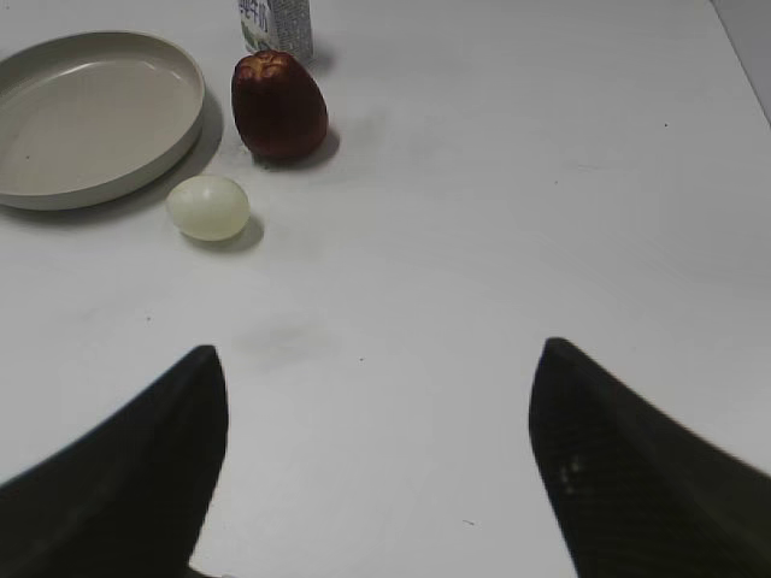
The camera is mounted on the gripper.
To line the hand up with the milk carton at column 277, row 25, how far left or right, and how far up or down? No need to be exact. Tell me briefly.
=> It needs 8 cm to the left and 5 cm up.
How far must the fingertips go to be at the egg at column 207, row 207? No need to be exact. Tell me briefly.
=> 29 cm away.
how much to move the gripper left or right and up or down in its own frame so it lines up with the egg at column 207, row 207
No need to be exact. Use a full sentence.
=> The gripper should go 11 cm to the left and 5 cm down.
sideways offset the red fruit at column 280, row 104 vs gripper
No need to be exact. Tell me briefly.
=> Something like 6 cm to the left.
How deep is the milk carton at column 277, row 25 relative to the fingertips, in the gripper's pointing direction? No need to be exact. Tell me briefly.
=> 43 cm more.
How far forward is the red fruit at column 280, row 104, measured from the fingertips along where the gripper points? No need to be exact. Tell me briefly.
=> That'd be 32 cm.
